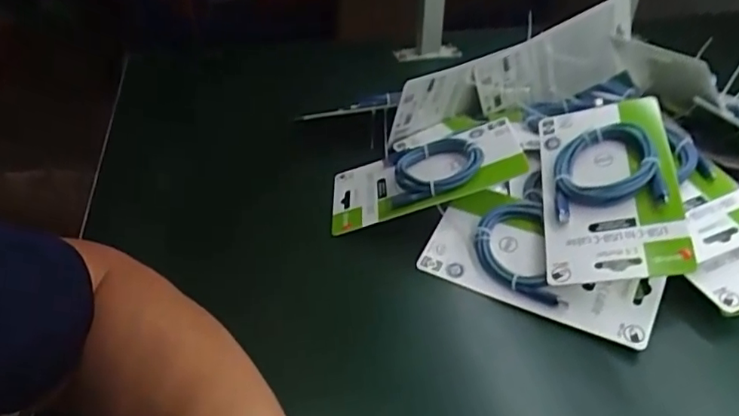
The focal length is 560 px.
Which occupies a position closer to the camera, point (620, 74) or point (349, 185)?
point (349, 185)

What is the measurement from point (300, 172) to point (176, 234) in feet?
0.637

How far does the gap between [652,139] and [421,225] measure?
0.637 ft

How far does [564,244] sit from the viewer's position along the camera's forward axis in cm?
43.7

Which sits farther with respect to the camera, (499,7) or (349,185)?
(499,7)

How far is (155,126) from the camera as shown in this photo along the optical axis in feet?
1.648

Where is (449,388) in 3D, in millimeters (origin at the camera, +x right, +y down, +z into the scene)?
(68, 155, 482)

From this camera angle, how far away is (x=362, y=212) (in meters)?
0.508

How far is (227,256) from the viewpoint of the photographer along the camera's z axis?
0.708 metres

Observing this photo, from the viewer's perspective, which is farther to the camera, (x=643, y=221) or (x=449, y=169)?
(x=449, y=169)

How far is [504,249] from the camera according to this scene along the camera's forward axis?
0.465 metres

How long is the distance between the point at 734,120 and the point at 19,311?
61.7cm

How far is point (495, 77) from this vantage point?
1.959 feet

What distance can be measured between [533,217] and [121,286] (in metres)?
0.322

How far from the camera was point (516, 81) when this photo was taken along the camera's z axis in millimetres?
613

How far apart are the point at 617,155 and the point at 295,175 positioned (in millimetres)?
313

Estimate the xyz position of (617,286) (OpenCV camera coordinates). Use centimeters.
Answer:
(18.8, 6.0, 42.5)

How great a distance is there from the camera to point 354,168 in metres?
0.572

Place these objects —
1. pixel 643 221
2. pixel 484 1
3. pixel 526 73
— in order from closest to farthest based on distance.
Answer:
1. pixel 643 221
2. pixel 526 73
3. pixel 484 1

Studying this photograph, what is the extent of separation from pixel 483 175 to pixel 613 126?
11.7 cm

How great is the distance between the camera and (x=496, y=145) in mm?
526

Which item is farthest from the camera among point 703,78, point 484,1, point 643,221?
point 484,1

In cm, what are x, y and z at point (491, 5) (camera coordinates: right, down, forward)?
(23.6, -39.2, 108.8)
